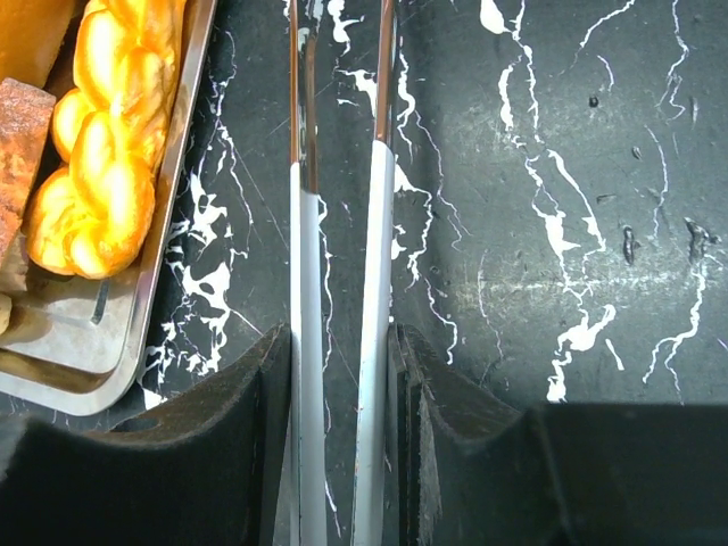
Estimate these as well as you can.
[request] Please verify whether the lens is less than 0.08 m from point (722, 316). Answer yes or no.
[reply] No.
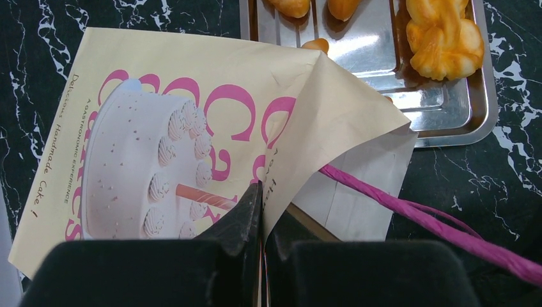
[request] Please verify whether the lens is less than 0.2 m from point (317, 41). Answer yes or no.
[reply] No.
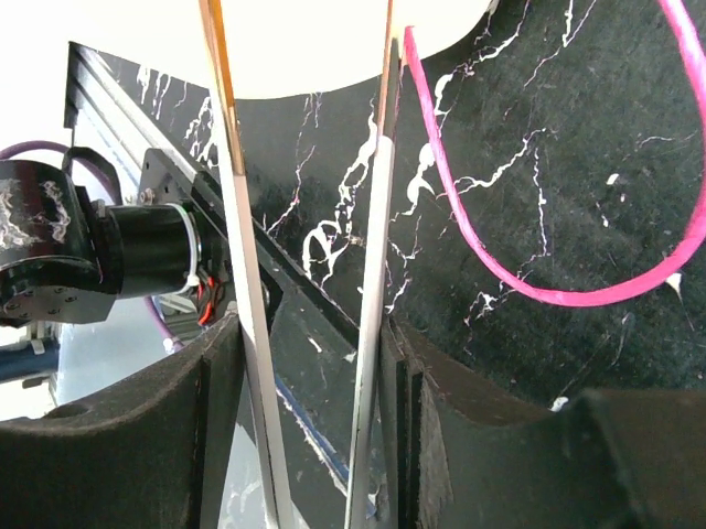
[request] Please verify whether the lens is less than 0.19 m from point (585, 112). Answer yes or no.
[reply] Yes.
